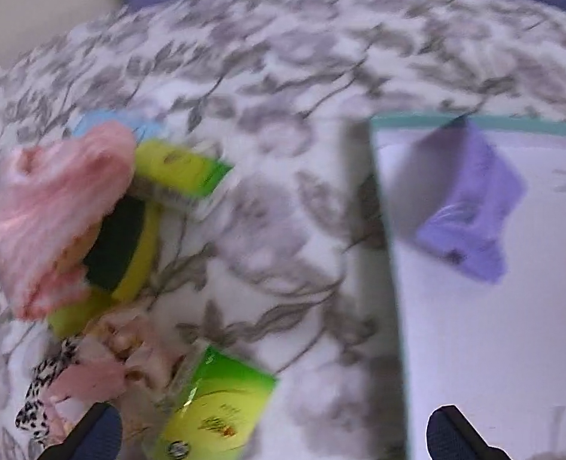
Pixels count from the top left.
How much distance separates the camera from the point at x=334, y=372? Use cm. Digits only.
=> 18
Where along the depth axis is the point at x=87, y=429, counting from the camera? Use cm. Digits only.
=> 8
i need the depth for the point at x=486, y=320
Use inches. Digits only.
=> 7
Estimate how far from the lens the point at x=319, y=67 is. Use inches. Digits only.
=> 11
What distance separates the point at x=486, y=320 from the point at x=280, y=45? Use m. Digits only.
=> 0.26
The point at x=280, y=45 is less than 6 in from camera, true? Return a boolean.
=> False
